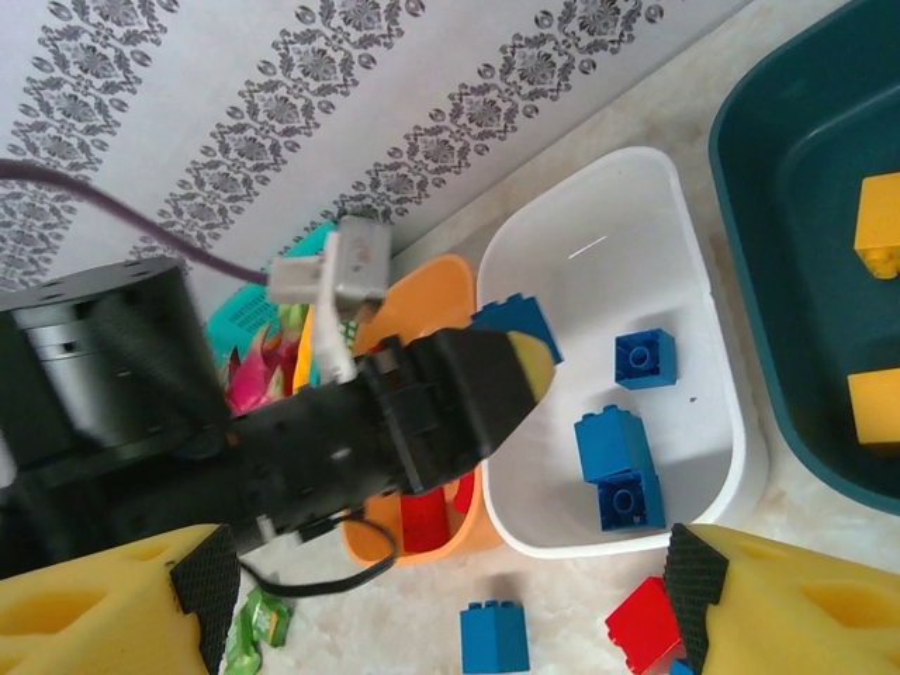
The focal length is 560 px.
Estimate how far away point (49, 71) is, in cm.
44.8
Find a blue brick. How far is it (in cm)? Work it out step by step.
Position in the image: (644, 355)
Edges: (614, 362), (675, 357)
Apparent size = sqrt((675 - 614)^2 + (362 - 357)^2) = 61 px
Physical size: about 3.6 cm
Depth = focal length * physical size / apparent size = 560 * 3.6 / 61 = 33.0 cm
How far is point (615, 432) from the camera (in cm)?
33.1
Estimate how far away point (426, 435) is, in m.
0.224
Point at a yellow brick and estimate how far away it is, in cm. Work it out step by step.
Position in the image: (873, 390)
Edges: (873, 371), (873, 443)
Apparent size = 443 - 371 = 72 px
Physical size: about 3.2 cm
Depth = focal length * physical size / apparent size = 560 * 3.2 / 72 = 24.9 cm
